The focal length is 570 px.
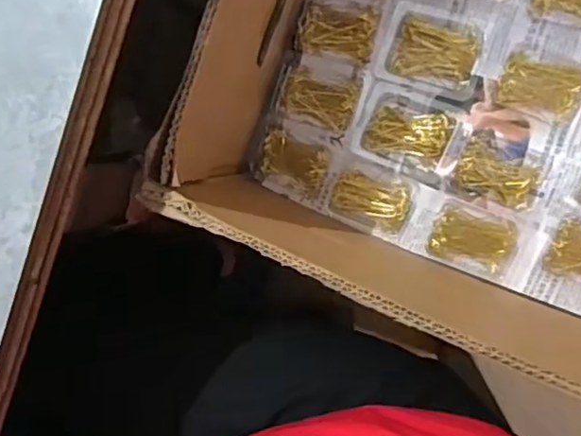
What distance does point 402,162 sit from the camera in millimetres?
588

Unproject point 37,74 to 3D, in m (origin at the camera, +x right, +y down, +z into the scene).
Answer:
(-0.131, -0.074, 0.281)

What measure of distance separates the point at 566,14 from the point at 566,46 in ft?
0.09

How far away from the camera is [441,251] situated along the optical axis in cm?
58.1

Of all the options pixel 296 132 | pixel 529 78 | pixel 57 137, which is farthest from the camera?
pixel 296 132

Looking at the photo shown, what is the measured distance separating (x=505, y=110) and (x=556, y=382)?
31.3 cm

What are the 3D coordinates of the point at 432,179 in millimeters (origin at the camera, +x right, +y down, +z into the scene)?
(134, -38, 582)

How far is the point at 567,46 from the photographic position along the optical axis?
0.56 metres

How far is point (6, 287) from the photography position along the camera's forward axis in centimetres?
29.2

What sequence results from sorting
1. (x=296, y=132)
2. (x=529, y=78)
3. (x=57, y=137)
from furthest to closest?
(x=296, y=132), (x=529, y=78), (x=57, y=137)

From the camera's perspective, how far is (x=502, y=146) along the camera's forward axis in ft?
1.88

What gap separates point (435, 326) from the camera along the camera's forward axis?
1.097ft

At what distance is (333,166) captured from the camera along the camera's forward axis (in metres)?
0.61

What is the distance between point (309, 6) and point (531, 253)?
0.32 metres

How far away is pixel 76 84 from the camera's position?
27.9 centimetres

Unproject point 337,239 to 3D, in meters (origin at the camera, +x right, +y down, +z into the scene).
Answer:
(0.039, 0.019, 0.518)

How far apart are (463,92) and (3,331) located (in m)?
0.45

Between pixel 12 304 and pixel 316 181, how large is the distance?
36.3cm

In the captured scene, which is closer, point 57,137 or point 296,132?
point 57,137

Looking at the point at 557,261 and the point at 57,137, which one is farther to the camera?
the point at 557,261

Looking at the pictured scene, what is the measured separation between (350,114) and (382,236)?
0.415 feet

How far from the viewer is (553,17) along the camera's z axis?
22.15 inches
